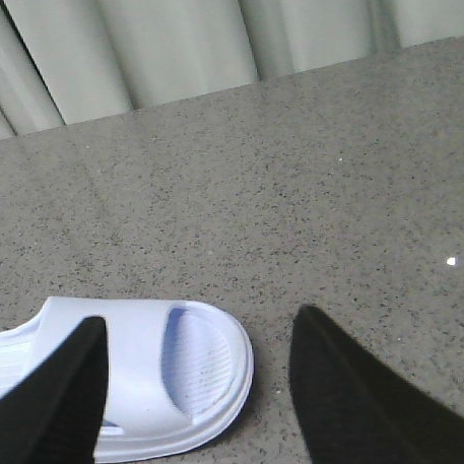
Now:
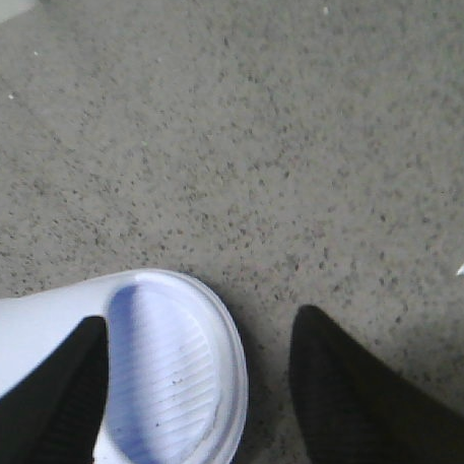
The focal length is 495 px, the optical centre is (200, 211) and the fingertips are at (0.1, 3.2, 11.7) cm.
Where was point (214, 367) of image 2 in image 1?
[231, 363]
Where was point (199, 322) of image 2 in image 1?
[225, 336]
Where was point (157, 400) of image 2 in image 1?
[189, 382]
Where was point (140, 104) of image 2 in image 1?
[198, 196]
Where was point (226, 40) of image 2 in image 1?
[267, 165]
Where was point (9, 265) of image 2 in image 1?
[84, 289]
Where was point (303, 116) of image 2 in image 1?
[313, 226]
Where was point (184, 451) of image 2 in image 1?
[202, 410]
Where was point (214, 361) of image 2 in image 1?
[232, 360]
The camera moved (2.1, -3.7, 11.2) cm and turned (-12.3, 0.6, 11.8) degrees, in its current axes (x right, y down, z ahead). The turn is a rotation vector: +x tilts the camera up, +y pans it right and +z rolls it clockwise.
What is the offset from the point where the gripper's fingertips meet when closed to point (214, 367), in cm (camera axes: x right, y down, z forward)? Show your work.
Match in image 1: (231, 363)
Lens distortion: small
With the camera's turn undone = (231, 363) rotated by (12.3, -0.6, -11.8) degrees = (243, 244)
Disparity in y = 244 - 367 = -123 px
Pixels from centre = 244 - 211 = 33 px
Depth = (focal length * move down - pixels from centre * move ahead) / disparity = (495 * (-3.7) - 33 * 11.2) / (-123) = (-1831.5 - 369.6) / (-123) = -2201.1 / (-123) = 17.9 cm
Right of the camera = (x - centre x) * depth / focal length = (214 - 200) * 17.9 / 495 = 0.5 cm
Down from the camera = (y - centre y) * depth / focal length = (367 - 211) * 17.9 / 495 = 5.6 cm
Offset = (right, down, depth) - fingertips = (0.5, 5.6, 17.9) - (0.1, 3.2, 11.7) = (0.4, 2.4, 6.2) cm
Between the fingers? no
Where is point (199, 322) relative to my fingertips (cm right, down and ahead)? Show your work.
Match in image 1: (225, 336)
Lens distortion: small
With the camera's turn undone = (225, 336) rotated by (12.3, -0.6, -11.8) degrees = (233, 221)
Disparity in y = 221 - 322 = -101 px
Pixels from centre = 221 - 211 = 10 px
Depth = (focal length * move down - pixels from centre * move ahead) / disparity = (495 * (-3.7) - 10 * 11.2) / (-101) = (-1831.5 - 112) / (-101) = -1943.5 / (-101) = 19.2 cm
Right of the camera = (x - centre x) * depth / focal length = (199 - 200) * 19.2 / 495 = 0.0 cm
Down from the camera = (y - centre y) * depth / focal length = (322 - 211) * 19.2 / 495 = 4.3 cm
Offset = (right, down, depth) - fingertips = (0.0, 4.3, 19.2) - (0.1, 3.2, 11.7) = (-0.1, 1.1, 7.5) cm
Between the fingers? no
